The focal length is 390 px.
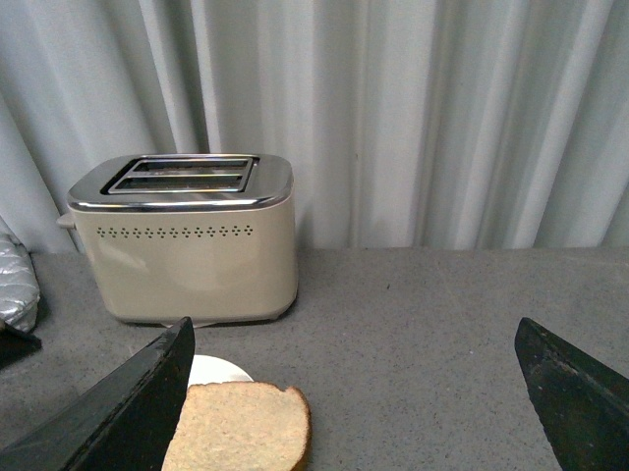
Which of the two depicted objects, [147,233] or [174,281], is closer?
[147,233]

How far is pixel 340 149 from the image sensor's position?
0.624 m

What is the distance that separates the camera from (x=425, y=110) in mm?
550

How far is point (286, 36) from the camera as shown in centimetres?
54.0

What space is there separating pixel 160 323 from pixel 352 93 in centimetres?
42.7

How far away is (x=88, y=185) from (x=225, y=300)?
20.4 cm

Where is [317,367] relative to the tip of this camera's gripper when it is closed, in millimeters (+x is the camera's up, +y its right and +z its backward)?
(-124, -5, -349)

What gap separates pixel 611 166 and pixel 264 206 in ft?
1.841

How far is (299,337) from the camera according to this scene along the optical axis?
49.2 centimetres

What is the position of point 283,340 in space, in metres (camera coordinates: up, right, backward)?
(-0.124, -0.039, -0.487)

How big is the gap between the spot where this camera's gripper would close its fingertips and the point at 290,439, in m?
0.282

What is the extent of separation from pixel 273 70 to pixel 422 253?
378mm

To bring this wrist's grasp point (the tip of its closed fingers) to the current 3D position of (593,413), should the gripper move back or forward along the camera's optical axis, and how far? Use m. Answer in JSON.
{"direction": "back", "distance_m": 0.026}

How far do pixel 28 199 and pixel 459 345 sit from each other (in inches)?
26.37

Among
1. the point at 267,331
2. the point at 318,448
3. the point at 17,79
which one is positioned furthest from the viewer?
the point at 17,79

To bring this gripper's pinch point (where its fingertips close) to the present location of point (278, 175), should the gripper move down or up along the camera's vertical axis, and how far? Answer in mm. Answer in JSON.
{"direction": "up", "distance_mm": 101}

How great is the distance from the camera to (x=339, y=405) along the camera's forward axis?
406mm

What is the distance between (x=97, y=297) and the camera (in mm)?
560

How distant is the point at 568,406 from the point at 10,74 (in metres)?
0.720

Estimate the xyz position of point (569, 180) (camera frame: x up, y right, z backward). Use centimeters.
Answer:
(9.9, 41.8, -63.8)

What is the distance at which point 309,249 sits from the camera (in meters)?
0.674

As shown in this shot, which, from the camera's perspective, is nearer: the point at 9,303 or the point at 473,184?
the point at 9,303

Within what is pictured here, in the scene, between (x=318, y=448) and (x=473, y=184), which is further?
(x=473, y=184)

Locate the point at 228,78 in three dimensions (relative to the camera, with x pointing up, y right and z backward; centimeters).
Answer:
(23.8, -12.7, -56.9)

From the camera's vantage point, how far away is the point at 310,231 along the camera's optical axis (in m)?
0.673

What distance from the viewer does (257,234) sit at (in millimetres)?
431

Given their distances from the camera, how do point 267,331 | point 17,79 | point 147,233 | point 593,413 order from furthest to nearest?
point 17,79, point 267,331, point 147,233, point 593,413
